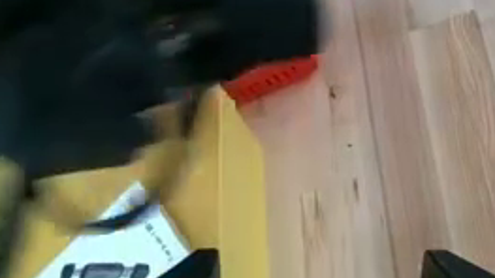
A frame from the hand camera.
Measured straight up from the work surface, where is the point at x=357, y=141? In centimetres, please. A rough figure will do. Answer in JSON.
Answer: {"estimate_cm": 0}
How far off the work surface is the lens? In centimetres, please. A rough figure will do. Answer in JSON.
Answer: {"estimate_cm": 32}
